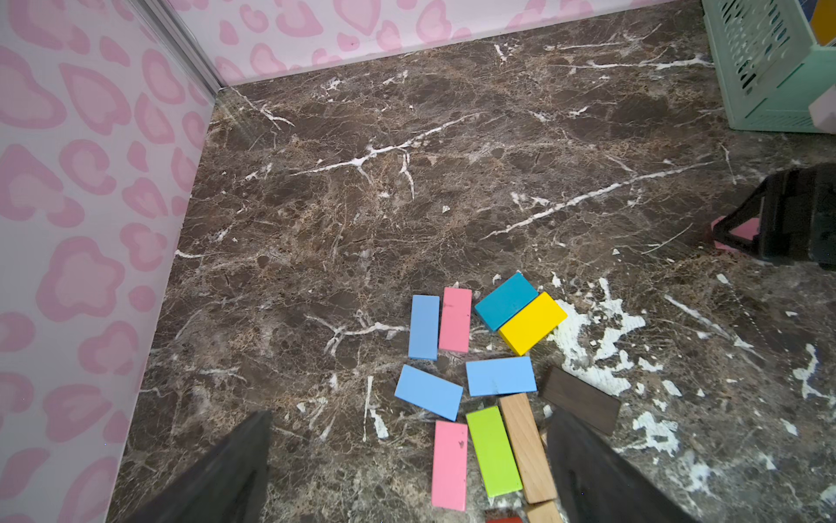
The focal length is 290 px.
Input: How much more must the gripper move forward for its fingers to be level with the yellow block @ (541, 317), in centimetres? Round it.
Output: 17
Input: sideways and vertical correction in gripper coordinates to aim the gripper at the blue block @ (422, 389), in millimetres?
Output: 13 to the right; 140 down
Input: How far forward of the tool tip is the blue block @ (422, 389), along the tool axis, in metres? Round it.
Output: 0.13
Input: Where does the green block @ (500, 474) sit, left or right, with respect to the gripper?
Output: right
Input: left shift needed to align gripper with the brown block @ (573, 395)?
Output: no
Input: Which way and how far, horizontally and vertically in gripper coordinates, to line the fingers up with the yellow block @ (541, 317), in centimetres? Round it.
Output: 13 to the right; 9 down
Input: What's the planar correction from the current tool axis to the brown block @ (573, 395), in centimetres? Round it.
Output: 15 to the right; 13 down
